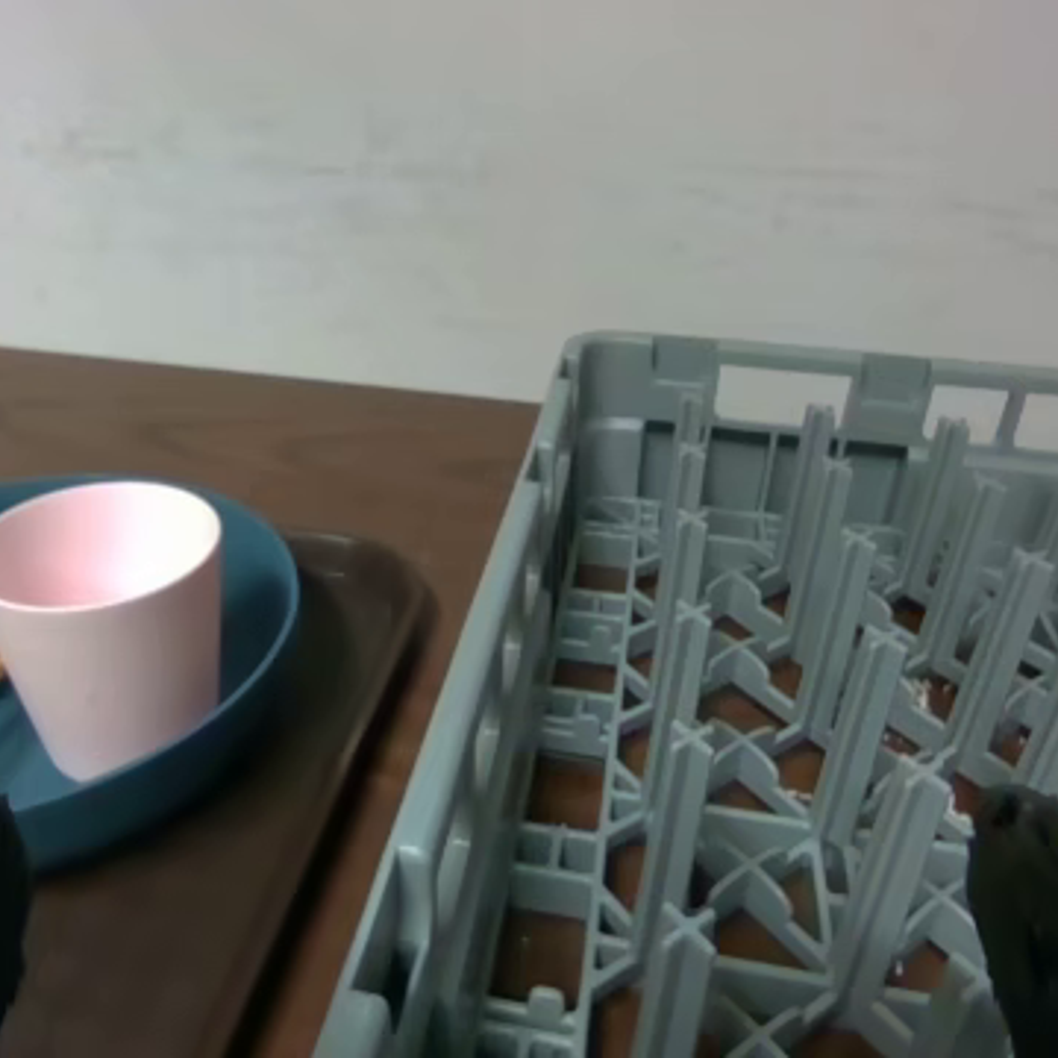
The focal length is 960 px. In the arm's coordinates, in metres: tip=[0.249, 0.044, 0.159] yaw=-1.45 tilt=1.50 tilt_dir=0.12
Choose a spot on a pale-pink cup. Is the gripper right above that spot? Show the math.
Pale-pink cup: pixel (95, 562)
Spot straight below the gripper: below the picture
Error right in the picture ≈ -0.130 m
Error up in the picture ≈ 0.212 m
Picture right, in the arm's axes = (cos(yaw), sin(yaw)) = (cos(-1.45), sin(-1.45)) = (0.121, -0.993)
Picture up, in the arm's axes = (-sin(yaw), cos(yaw)) = (0.993, 0.121)
Move = error right × picture right + error up × picture up = -0.130 × (0.121, -0.993) + 0.212 × (0.993, 0.121) = (0.195, 0.155) m
Target = tip + move = (0.249, 0.044) + (0.195, 0.155) = (0.444, 0.199) m
Length of the move = √(0.195² + 0.155²) = 0.249 m
Lined up (within 0.02 m)? 0.249 ≥ 0.02, so no
